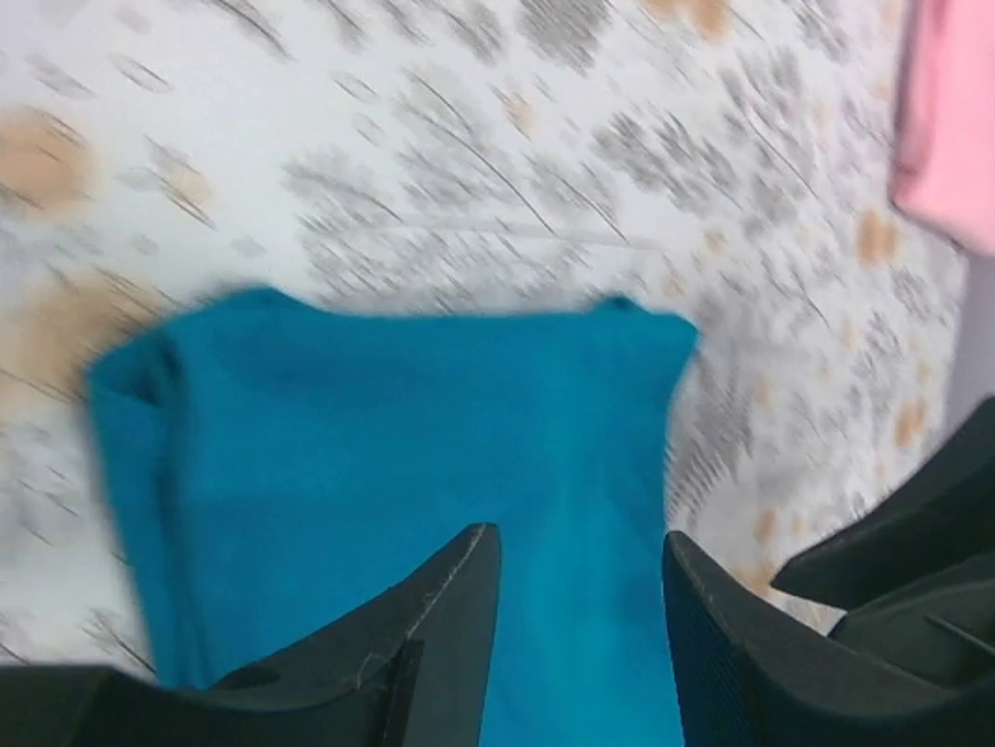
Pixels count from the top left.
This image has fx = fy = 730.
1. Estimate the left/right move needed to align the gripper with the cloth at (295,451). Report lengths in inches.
left by 3.0 in
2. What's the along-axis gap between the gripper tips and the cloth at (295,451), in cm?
around 4.6 cm
